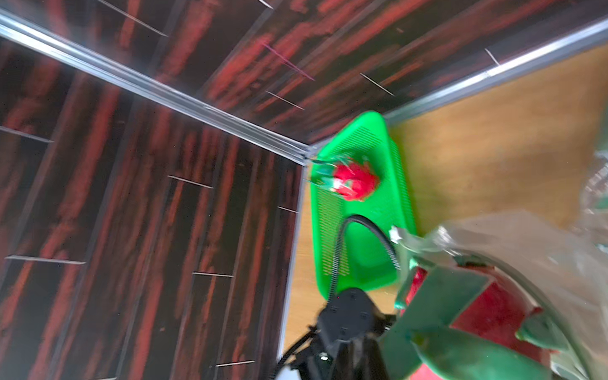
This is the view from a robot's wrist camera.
Range to the surface at (367, 161)?
Around 67.7cm
what is distance of the surface at (321, 223) to the camera
Around 71.9cm
What's farther from the viewpoint: the surface at (239, 275) or the surface at (56, 76)?
The surface at (239, 275)
Distance of the surface at (330, 40) from the lens?
Around 53.8cm
